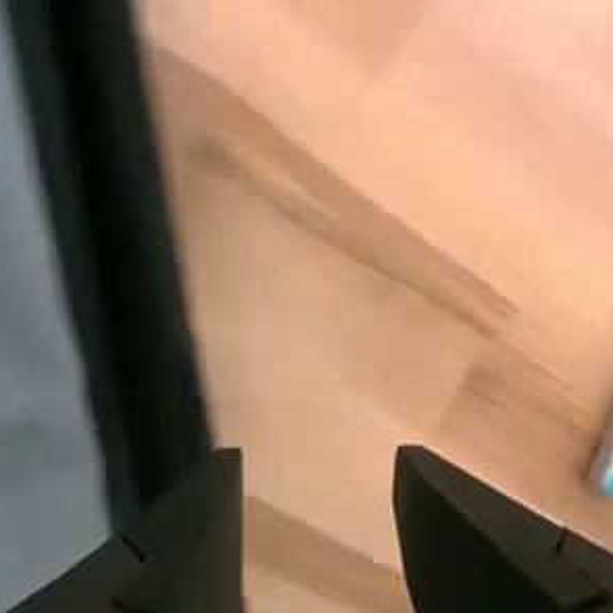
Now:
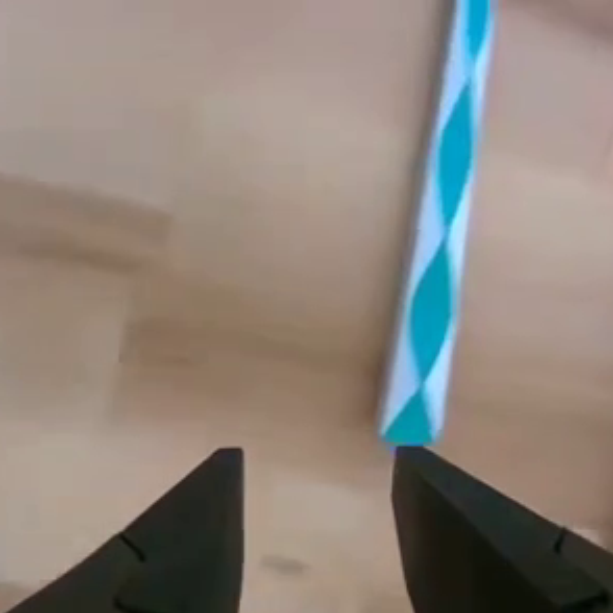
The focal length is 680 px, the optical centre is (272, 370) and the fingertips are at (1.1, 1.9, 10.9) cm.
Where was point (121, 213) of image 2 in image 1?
[493, 295]
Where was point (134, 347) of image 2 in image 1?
[469, 384]
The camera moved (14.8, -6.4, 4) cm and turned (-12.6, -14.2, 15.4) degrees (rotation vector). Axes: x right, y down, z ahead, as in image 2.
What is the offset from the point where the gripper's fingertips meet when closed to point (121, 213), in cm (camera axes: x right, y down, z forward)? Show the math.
Same point in image 1: (493, 295)
Lens distortion: small
With the camera's turn undone = (493, 295) rotated by (12.6, 14.2, -15.4) degrees = (664, 25)
Shift in x = 664 − 121 = 543 px
Pixels from centre = 664 − 272 = 392 px
Depth = (focal length × move right − pixels from centre × move ahead) / shift = (680 × 14.8 − 392 × 4) / 543 = (10064 − 1568) / 543 = 8496 / 543 = 15.6 cm
Right of the camera = (x − centre x) × depth / focal length = (121 − 272) × 15.6 / 680 = -3.5 cm
Down from the camera = (y − centre y) × depth / focal length = (213 − 370) × 15.6 / 680 = -3.6 cm
Offset = (right, down, depth) − fingertips = (-3.5, -3.6, 15.6) − (1.1, 1.9, 10.9) = (-4.6, -5.5, 4.7) cm
Would closing now pinch that exact spot? no
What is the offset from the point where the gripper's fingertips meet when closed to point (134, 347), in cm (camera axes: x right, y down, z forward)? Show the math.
Same point in image 1: (469, 384)
Lens distortion: small
With the camera's turn undone = (469, 384) rotated by (12.6, 14.2, -15.4) degrees = (653, 140)
Shift in x = 653 − 134 = 519 px
Pixels from centre = 653 − 272 = 381 px
Depth = (focal length × move right − pixels from centre × move ahead) / shift = (680 × 14.8 − 381 × 4) / 519 = (10064 − 1524) / 519 = 8540 / 519 = 16.5 cm
Right of the camera = (x − centre x) × depth / focal length = (134 − 272) × 16.5 / 680 = -3.3 cm
Down from the camera = (y − centre y) × depth / focal length = (347 − 370) × 16.5 / 680 = -0.6 cm
Offset = (right, down, depth) − fingertips = (-3.3, -0.6, 16.5) − (1.1, 1.9, 10.9) = (-4.4, -2.5, 5.6) cm
Would closing now pinch that exact spot? no
